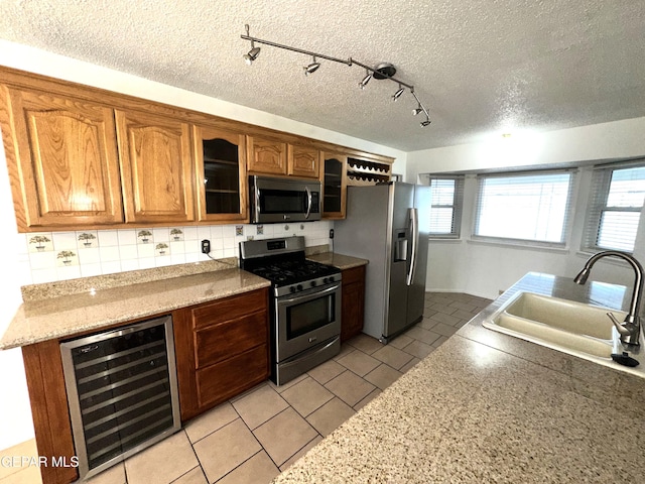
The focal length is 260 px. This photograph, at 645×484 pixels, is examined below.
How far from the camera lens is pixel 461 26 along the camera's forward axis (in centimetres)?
127

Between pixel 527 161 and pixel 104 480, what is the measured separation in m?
4.74

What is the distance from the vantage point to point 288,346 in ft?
7.15

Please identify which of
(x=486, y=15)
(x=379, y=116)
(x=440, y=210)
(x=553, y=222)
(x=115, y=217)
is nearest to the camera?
(x=486, y=15)

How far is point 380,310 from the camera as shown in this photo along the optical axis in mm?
2885

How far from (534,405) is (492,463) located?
329mm

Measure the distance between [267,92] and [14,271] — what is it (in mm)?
2055

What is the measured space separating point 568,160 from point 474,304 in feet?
7.38

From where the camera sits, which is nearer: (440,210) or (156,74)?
(156,74)

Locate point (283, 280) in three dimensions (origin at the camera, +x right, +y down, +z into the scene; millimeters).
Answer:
(-320, 320, 2119)

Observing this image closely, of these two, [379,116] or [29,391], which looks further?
[379,116]

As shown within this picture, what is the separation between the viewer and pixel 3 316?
157cm

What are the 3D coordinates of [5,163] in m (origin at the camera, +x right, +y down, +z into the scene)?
(-1.86, -0.46, 1.51)

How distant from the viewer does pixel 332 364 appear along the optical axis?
2.50m

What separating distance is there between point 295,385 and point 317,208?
5.40ft

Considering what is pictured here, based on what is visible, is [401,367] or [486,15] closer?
[486,15]

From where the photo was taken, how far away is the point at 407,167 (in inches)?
170

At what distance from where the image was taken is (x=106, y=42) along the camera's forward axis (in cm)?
143

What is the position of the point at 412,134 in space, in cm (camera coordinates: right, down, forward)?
(112, -133, 319)

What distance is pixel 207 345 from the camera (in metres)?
1.79

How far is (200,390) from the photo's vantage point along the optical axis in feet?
5.91

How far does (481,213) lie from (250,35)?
422cm

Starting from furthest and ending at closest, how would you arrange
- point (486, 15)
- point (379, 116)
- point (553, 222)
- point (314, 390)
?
point (553, 222)
point (379, 116)
point (314, 390)
point (486, 15)
